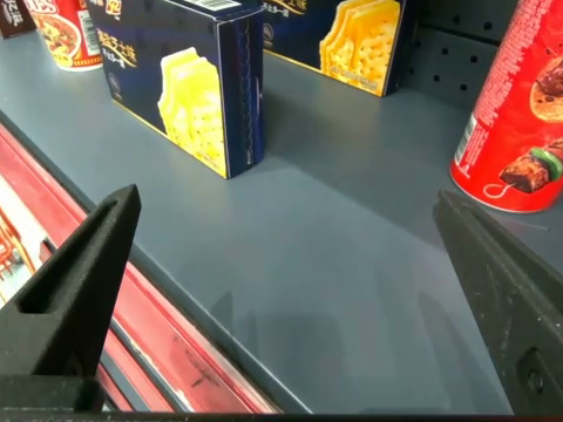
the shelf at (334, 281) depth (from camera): 22.2 cm
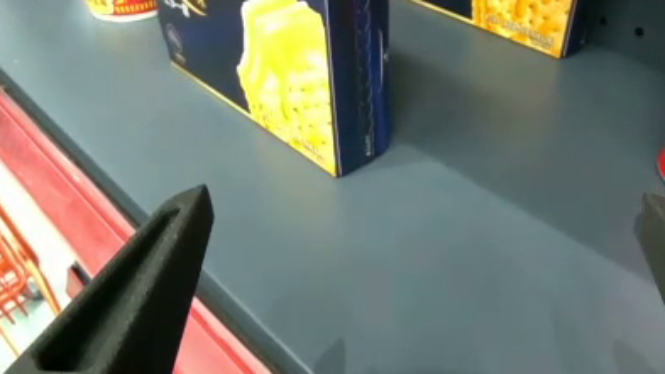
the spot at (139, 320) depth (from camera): 9.0 cm
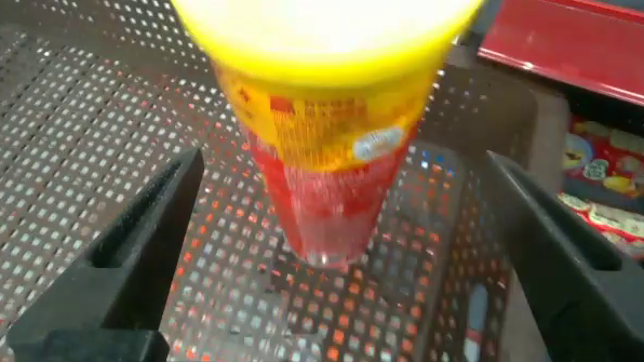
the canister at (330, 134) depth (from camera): 8.9 cm
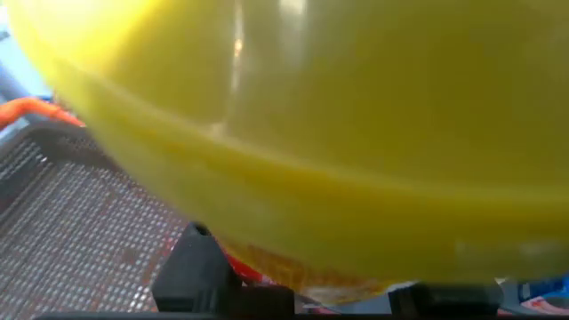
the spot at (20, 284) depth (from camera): 41.4 cm
